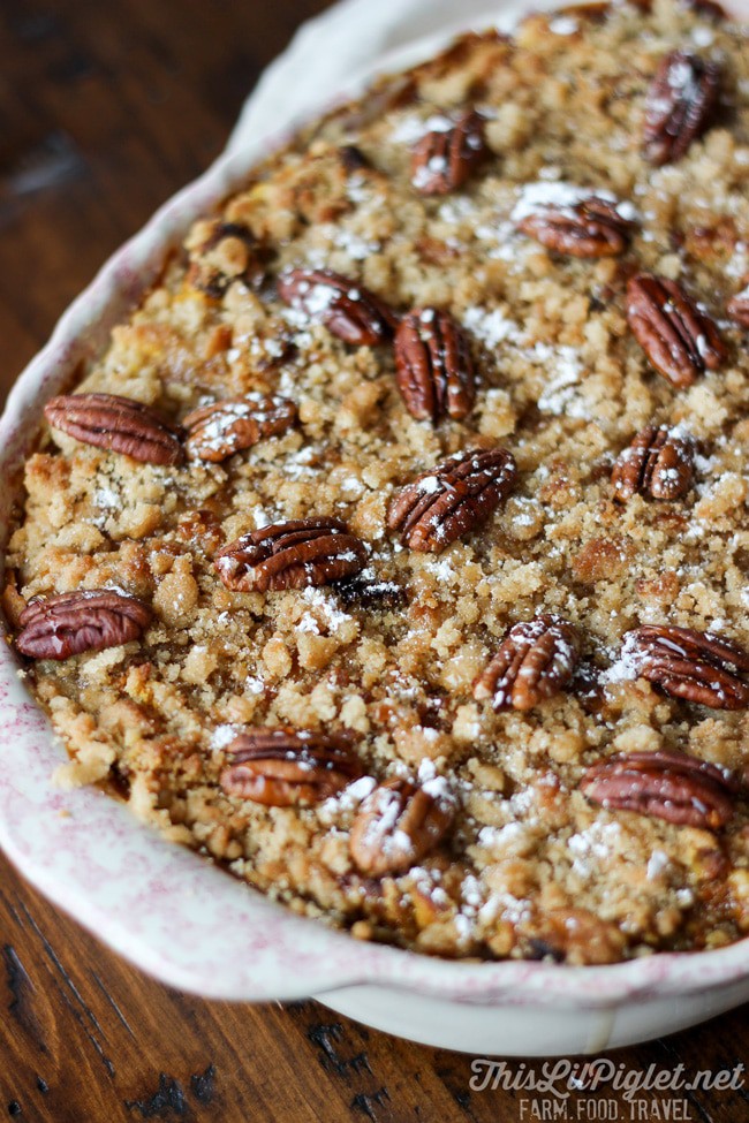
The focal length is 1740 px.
How long is the pecan half seen at (x=664, y=788) at its longest point? Roughly is fine. -> 0.03 m.
What's the distance from my viewpoint to the pecan half seen at (x=664, y=788)? Roughly is fine. -> 0.36 m.
